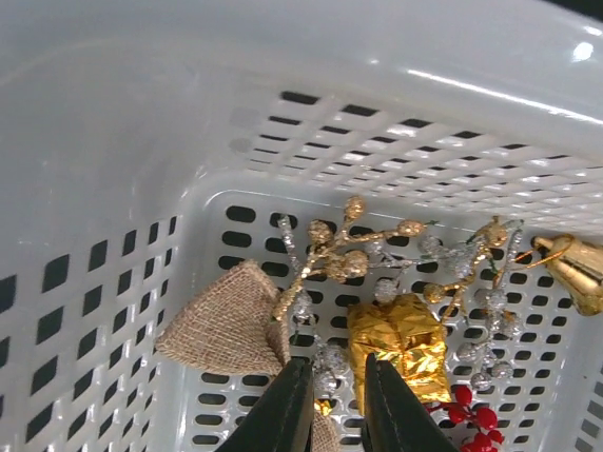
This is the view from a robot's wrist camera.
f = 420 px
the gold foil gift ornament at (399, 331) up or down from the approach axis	down
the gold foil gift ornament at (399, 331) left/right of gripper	right
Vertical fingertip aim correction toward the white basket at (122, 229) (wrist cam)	up
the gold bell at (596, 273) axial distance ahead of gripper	0.077 m
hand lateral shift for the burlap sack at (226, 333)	left: 0.039 m
